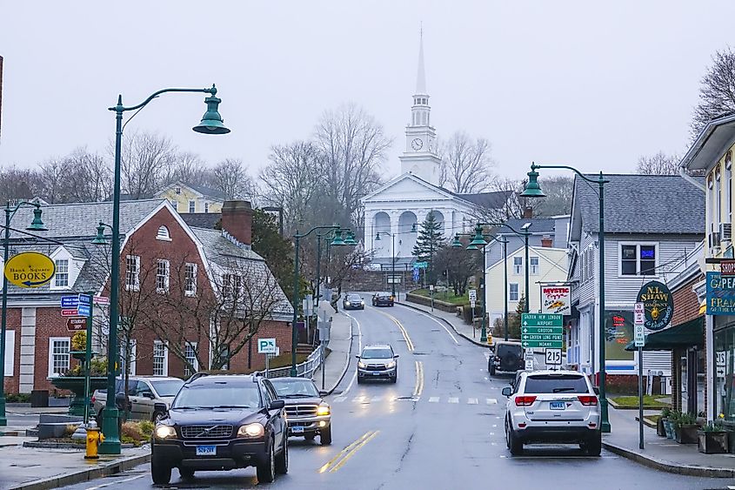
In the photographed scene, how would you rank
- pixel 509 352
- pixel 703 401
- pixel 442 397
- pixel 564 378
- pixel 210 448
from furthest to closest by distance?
1. pixel 509 352
2. pixel 442 397
3. pixel 703 401
4. pixel 564 378
5. pixel 210 448

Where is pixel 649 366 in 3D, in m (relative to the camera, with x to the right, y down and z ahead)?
(13.19, 5.70, 54.75)

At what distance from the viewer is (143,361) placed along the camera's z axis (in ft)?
175

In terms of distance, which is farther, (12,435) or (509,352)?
(509,352)

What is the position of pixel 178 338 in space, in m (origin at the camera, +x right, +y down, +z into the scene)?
(-7.40, 3.68, 45.88)

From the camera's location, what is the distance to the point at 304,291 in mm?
77188

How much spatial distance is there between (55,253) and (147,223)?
4.70m

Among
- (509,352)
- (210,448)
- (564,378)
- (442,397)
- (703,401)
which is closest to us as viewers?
(210,448)

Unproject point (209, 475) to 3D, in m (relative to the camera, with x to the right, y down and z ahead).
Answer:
(-2.93, 4.27, 21.67)

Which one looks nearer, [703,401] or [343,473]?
[343,473]

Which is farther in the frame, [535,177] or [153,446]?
[535,177]

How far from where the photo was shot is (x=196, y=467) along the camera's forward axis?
19047 millimetres

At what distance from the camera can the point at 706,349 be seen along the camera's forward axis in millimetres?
28656

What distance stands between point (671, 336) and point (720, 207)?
4510 millimetres

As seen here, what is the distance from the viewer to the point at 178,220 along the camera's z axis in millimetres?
58000

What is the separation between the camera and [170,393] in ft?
117

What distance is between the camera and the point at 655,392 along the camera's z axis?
55.3 metres

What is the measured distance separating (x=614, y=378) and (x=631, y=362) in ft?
3.72

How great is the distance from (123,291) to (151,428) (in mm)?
15989

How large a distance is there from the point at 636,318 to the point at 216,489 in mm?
11671

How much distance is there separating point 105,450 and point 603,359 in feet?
50.7

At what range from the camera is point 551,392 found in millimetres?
25609

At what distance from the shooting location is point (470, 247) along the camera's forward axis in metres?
51.4
